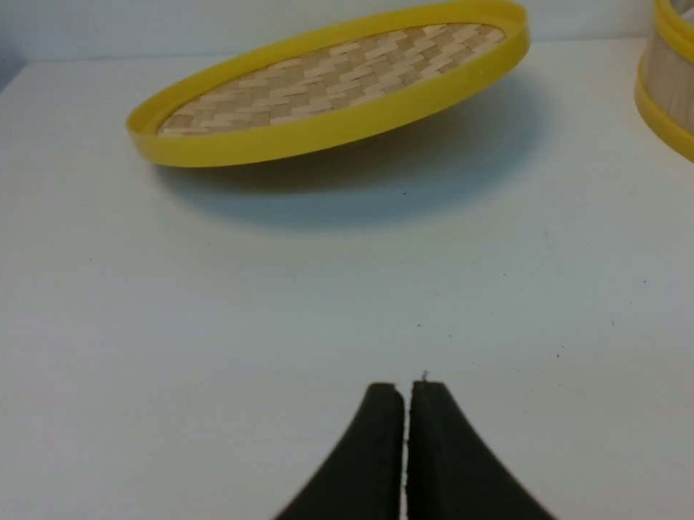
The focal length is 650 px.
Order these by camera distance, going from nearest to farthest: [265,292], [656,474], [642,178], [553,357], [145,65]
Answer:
[656,474]
[553,357]
[265,292]
[642,178]
[145,65]

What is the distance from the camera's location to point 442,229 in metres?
0.362

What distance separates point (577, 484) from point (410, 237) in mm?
161

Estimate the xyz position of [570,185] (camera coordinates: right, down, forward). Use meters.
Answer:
(0.134, -0.045, 0.387)

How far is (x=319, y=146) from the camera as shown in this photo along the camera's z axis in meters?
0.321

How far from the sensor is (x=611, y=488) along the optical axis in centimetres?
23.9

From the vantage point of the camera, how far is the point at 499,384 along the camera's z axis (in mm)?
279

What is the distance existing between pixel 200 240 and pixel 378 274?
103 mm

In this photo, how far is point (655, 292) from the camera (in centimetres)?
31.4

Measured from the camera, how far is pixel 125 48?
1.872 feet

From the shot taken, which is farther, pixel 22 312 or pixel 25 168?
pixel 25 168

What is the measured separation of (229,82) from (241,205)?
13.5cm

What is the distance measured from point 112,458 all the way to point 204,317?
0.080 metres

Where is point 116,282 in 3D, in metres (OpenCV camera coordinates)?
(-0.118, 0.011, 0.346)

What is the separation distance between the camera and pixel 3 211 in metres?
0.402

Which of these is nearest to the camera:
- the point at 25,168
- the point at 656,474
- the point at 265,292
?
the point at 656,474

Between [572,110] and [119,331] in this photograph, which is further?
[572,110]

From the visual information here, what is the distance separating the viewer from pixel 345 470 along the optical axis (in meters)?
0.083

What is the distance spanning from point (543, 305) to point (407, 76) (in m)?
0.177

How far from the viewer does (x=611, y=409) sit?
265mm

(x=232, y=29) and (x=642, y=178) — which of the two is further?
(x=232, y=29)

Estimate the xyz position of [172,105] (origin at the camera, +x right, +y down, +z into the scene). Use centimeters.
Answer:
(-11.5, -10.2, 44.3)

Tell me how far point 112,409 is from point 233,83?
275 mm
